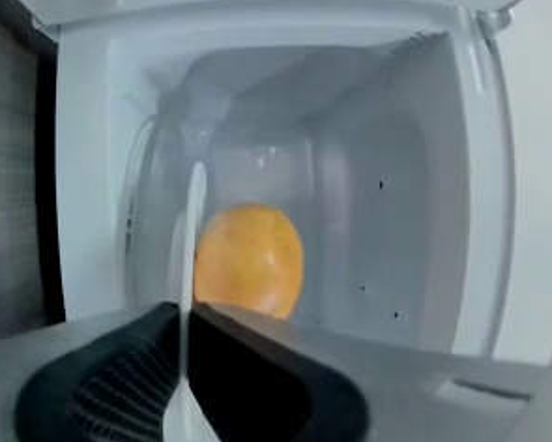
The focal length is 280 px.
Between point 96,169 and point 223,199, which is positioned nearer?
point 96,169

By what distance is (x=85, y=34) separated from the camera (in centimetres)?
9.5

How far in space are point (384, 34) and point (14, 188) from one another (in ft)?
0.689

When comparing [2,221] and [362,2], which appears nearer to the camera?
[2,221]

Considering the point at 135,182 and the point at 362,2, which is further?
the point at 135,182

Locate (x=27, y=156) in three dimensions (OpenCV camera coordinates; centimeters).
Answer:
(-12.4, -2.9, 10.4)

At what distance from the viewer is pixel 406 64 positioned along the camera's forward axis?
17.4cm

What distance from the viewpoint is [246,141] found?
1.240 ft

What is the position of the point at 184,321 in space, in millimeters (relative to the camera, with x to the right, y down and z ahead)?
(-33, 40, 104)

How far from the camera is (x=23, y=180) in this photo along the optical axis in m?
0.103

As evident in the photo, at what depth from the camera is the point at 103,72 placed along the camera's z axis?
0.101 m

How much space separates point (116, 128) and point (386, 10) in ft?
0.480

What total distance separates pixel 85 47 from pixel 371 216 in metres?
0.278

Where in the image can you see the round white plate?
[189,229]

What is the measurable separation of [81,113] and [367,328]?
1.009ft

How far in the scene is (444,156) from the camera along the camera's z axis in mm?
161

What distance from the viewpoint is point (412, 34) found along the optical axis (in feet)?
0.448

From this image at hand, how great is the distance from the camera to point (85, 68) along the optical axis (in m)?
0.099
